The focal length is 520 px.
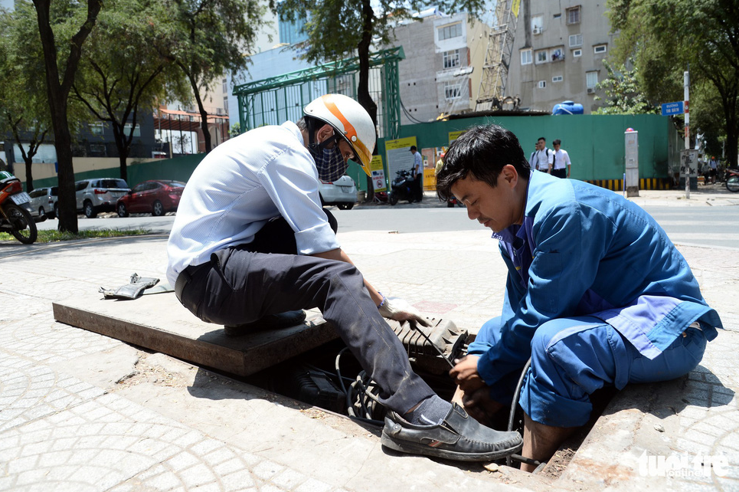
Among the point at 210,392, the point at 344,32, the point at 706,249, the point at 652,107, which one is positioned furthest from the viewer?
the point at 652,107

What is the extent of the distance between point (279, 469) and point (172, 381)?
115 centimetres

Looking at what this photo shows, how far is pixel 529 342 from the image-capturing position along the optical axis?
2.07m

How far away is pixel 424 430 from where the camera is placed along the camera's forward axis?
5.98 feet

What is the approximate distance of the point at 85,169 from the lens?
41346 mm

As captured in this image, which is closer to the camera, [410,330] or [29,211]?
[410,330]

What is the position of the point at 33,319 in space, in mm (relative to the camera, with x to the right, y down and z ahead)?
(-2498, 549, 3909)

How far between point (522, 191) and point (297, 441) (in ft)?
4.35

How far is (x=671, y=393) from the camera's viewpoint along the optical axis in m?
2.07

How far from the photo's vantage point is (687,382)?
2184 mm

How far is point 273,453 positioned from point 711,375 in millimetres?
1885

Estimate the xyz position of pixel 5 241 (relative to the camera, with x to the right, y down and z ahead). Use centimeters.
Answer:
(-733, -9, 1060)

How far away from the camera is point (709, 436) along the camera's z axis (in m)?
1.76

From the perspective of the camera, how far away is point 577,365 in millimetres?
1813

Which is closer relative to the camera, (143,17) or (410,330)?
(410,330)

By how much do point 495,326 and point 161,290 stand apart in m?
2.72

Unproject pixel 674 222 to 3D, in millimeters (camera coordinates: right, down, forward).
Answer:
(5275, -404, 9058)

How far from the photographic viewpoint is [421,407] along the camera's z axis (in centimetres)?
188

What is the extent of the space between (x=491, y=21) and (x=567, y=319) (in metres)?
45.0

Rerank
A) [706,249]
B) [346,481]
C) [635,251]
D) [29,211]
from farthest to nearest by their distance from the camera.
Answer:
1. [29,211]
2. [706,249]
3. [635,251]
4. [346,481]

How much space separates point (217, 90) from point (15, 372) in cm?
7691

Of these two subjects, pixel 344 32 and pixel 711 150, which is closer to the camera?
pixel 344 32

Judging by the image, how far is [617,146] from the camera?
19.9m
